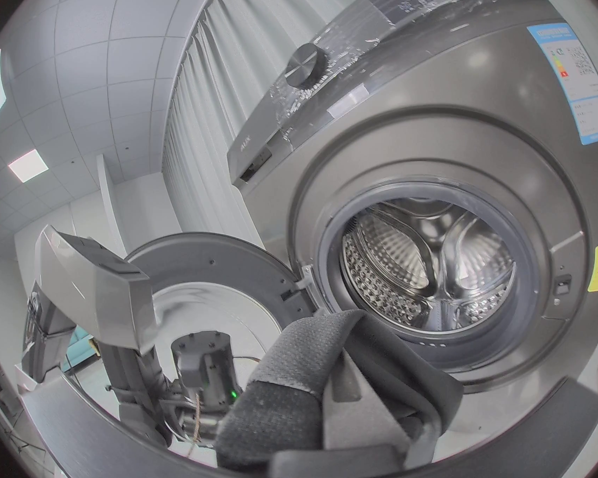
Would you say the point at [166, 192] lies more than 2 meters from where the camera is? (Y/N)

Y

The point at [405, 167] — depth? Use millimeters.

~168 millimeters

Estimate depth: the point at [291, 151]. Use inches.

~9.9 inches

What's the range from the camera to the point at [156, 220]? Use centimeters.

~325.1 centimeters

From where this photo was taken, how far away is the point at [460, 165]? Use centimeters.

~12.7 centimeters

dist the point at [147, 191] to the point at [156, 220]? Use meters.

~0.720 meters

